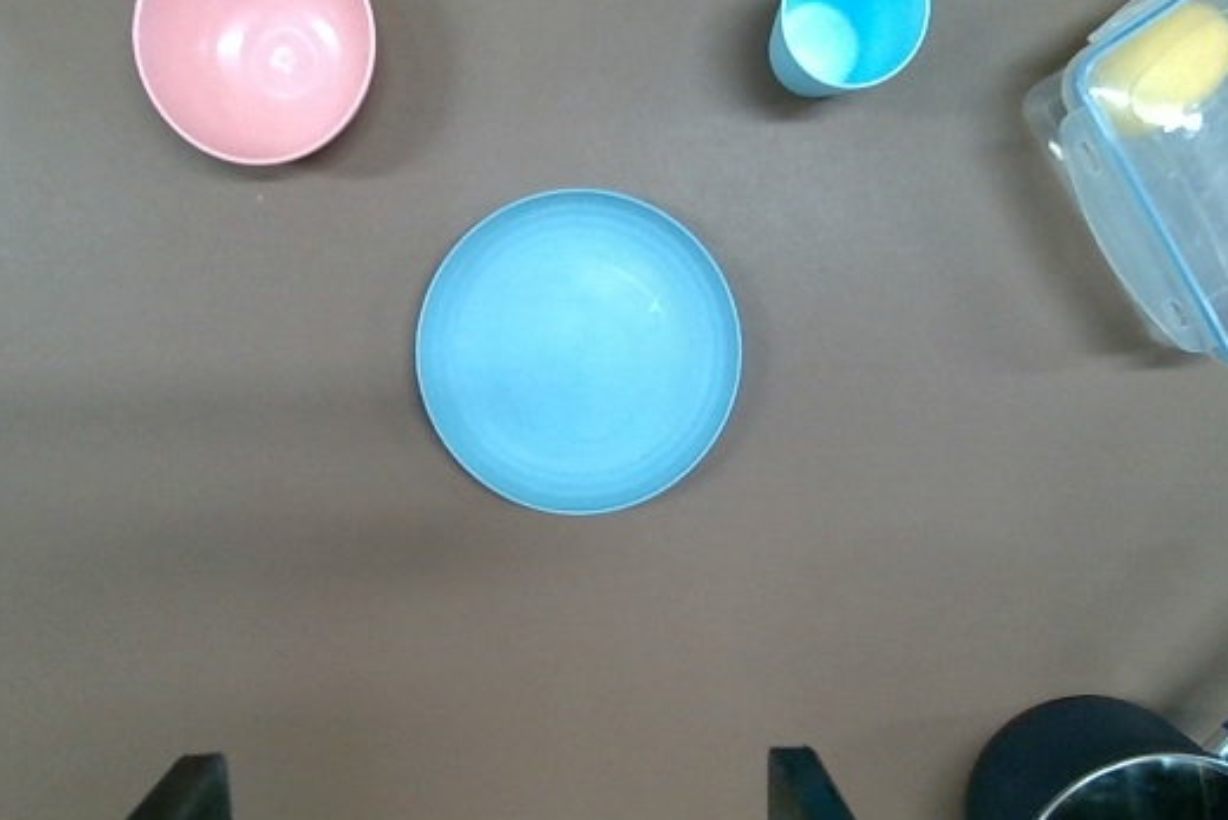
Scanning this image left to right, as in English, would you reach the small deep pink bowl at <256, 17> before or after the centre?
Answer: before
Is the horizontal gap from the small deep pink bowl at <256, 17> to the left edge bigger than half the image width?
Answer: no
